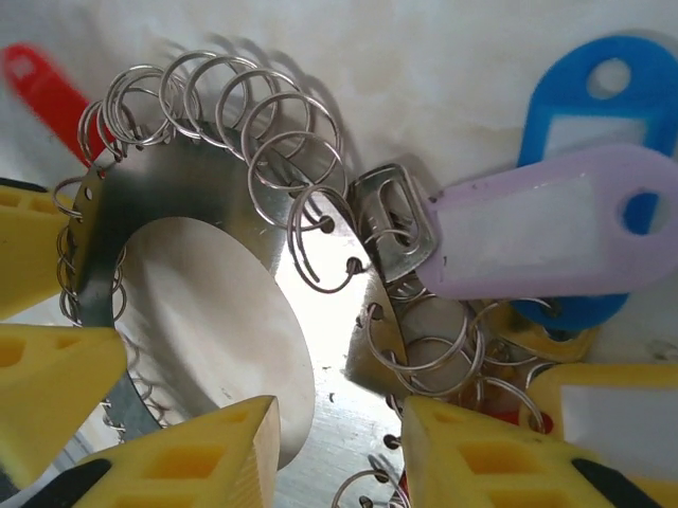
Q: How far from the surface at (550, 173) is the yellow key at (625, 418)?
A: About 4.7 centimetres.
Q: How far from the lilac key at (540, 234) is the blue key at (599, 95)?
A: About 2.5 centimetres.
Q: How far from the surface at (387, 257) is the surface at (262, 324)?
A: About 5.4 centimetres.
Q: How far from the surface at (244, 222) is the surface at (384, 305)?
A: About 4.7 centimetres.
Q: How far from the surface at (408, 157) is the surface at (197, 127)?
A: About 6.0 centimetres.
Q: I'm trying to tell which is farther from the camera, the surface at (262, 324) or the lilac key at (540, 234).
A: The surface at (262, 324).
